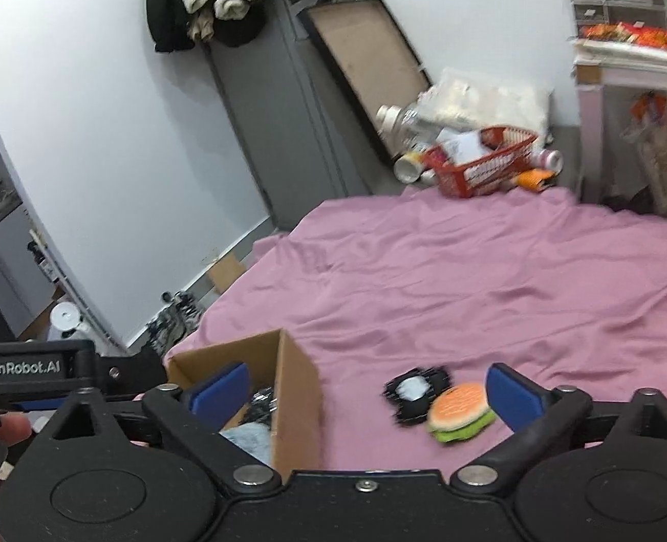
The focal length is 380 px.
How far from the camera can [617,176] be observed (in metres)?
0.765

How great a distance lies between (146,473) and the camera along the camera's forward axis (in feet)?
0.174

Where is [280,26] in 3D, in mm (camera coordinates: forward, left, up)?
(1130, 203, 849)

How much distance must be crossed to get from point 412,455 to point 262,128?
4.829 feet

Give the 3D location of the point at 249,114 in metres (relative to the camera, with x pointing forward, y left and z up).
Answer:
(1.502, 0.367, 0.660)

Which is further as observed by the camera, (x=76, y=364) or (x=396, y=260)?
(x=396, y=260)

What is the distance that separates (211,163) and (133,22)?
2.353 ft

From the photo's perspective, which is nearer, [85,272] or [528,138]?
[528,138]

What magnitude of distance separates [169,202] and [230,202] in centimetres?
30.3

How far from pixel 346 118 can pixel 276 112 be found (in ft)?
2.391

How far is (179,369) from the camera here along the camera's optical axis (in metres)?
0.409

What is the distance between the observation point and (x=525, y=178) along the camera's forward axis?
59.7 centimetres

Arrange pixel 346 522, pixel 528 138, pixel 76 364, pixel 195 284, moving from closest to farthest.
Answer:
pixel 346 522
pixel 76 364
pixel 528 138
pixel 195 284

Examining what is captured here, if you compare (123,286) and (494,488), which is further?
(123,286)

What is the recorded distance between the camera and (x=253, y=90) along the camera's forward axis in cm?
140.0

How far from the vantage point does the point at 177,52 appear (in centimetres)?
129.1

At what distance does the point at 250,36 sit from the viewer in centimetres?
115.9

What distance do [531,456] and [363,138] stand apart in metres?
0.822

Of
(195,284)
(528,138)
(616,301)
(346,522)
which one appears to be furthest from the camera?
(195,284)

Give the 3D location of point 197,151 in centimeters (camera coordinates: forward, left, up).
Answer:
(148.3, 57.6, 49.8)

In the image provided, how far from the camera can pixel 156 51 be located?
114.8cm

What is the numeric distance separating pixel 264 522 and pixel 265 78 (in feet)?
4.968

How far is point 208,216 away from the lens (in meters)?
1.572
